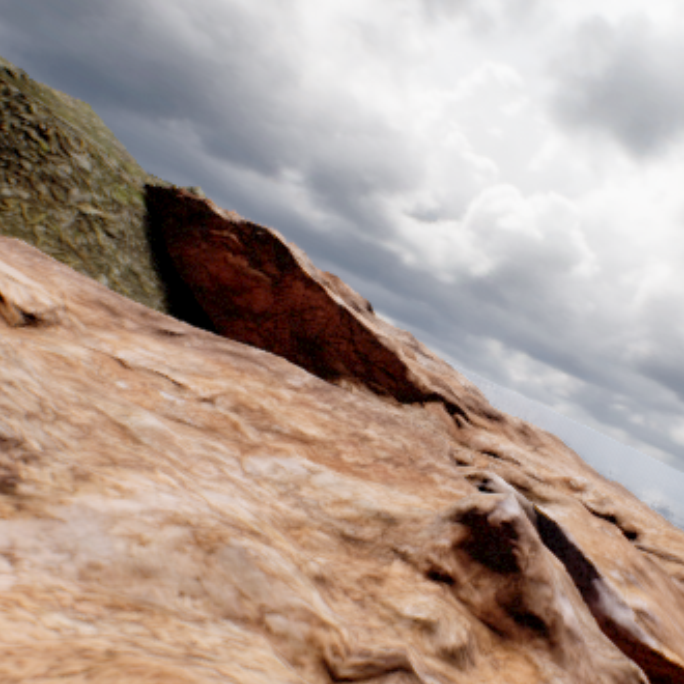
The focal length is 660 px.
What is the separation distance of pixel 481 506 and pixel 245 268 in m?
32.3

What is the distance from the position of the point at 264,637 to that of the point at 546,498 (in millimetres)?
22480

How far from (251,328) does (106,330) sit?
17.1 metres

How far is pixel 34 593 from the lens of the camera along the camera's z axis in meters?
10.0

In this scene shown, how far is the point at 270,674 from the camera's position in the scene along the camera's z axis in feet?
30.9

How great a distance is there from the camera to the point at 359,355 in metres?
48.7

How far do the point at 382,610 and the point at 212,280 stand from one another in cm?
3557

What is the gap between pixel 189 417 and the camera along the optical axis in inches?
962

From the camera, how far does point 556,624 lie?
17.5 m

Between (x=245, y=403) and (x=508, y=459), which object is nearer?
(x=245, y=403)

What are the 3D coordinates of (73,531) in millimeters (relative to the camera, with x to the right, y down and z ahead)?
(-4260, 3149, 12010)

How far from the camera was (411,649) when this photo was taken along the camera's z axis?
14.2 metres

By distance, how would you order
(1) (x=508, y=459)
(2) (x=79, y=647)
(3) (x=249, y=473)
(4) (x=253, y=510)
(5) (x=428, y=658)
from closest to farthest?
(2) (x=79, y=647)
(5) (x=428, y=658)
(4) (x=253, y=510)
(3) (x=249, y=473)
(1) (x=508, y=459)

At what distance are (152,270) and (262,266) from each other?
7211mm

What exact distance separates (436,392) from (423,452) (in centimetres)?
2248

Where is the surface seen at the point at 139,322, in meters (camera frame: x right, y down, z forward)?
(-8.83, -0.85, 32.73)

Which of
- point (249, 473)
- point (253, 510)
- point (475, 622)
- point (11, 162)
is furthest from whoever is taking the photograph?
point (11, 162)

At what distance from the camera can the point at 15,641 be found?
8.58 m

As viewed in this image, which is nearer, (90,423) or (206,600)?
(206,600)

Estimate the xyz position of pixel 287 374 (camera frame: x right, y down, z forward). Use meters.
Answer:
(-2.31, 1.58, 32.65)

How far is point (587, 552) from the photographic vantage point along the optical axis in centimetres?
2628

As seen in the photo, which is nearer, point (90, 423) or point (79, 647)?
point (79, 647)

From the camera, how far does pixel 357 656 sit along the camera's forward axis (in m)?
12.8
